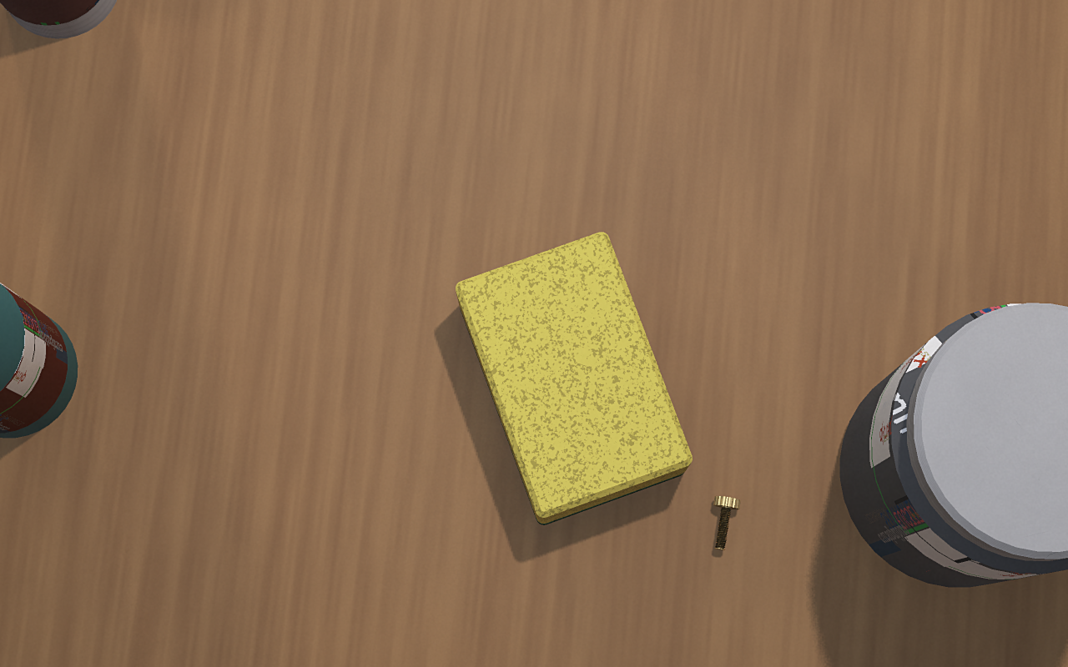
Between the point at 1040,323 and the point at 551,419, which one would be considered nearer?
the point at 1040,323

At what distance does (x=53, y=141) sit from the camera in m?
0.695

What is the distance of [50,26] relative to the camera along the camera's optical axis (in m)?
0.689

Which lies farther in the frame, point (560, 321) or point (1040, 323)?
point (560, 321)

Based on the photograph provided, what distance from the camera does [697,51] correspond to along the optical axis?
0.700 meters

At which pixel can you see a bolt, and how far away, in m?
(724, 518), 0.661 m

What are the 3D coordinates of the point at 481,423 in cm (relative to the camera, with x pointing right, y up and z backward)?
(-2.0, -3.3, -67.4)

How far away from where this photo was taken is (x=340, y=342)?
0.680m

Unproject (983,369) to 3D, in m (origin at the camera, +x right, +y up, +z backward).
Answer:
(0.135, -0.011, -0.548)

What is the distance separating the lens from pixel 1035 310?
0.551m

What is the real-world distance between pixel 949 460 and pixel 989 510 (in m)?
0.019

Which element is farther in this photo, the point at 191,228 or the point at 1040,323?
the point at 191,228

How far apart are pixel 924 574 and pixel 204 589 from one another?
0.849 ft

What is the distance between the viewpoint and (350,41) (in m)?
0.701

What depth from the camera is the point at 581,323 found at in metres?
0.644

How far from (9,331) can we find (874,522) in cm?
29.8

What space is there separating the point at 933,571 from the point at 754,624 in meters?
0.074

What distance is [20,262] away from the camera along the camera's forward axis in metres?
0.687
